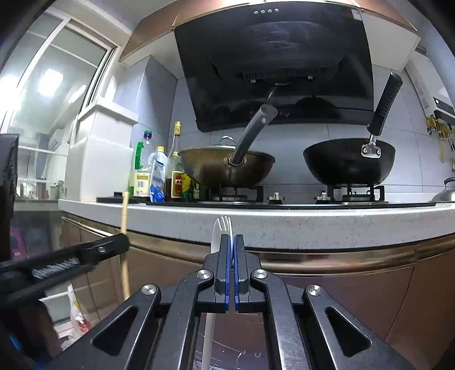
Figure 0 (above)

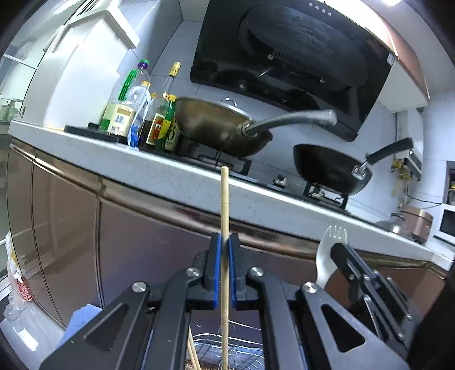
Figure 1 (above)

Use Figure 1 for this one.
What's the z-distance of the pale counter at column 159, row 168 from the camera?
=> It's about 20.7 centimetres away.
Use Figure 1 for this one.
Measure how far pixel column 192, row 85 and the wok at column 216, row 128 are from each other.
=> I get 47.2 centimetres.
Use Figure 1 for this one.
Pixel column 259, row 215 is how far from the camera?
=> About 21.7 centimetres from the camera.
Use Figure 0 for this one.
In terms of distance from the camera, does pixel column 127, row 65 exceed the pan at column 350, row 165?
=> yes
